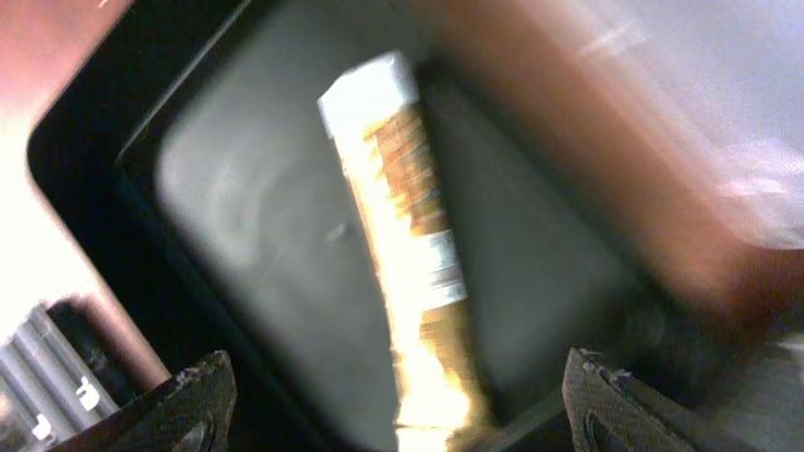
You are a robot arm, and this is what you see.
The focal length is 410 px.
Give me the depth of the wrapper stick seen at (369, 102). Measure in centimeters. 19.0
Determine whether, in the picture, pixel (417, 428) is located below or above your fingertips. below
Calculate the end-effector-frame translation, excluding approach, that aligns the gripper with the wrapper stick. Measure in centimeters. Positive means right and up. -1.5, +4.1
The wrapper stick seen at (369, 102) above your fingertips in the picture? yes
